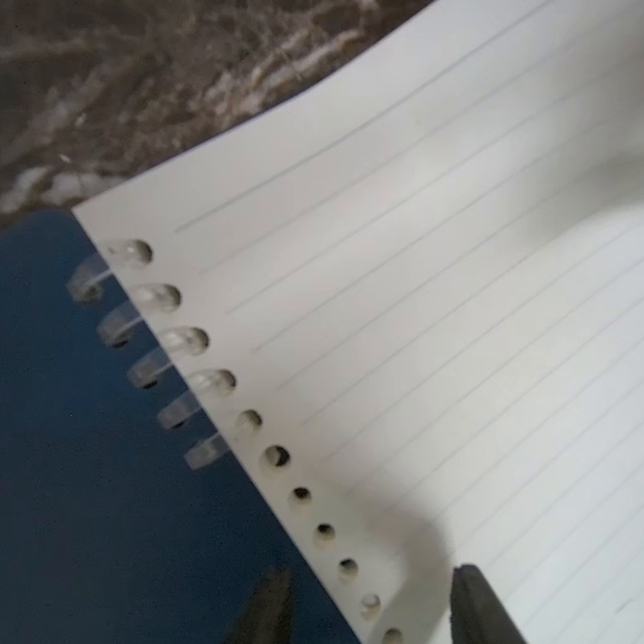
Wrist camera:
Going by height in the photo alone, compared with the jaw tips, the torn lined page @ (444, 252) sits higher.
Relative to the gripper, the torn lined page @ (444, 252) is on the right.
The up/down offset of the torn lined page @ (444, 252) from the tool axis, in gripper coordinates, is 6.2 cm up.
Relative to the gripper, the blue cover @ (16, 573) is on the left.
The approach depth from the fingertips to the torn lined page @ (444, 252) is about 3.7 cm.
